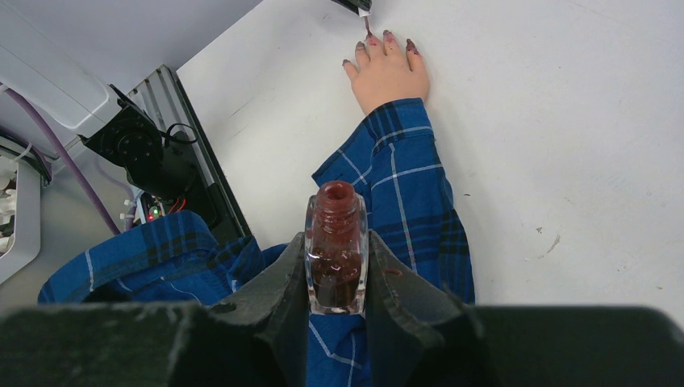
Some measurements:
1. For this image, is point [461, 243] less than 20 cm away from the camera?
no
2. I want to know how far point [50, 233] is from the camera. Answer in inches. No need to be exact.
Somewhere near 22 in.
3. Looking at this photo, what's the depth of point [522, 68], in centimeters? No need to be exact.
37 cm from the camera.
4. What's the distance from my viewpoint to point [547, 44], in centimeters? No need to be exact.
Around 37 cm.
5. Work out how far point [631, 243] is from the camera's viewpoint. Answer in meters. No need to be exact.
The depth is 0.27 m.
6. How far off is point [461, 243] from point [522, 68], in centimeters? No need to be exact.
22 cm
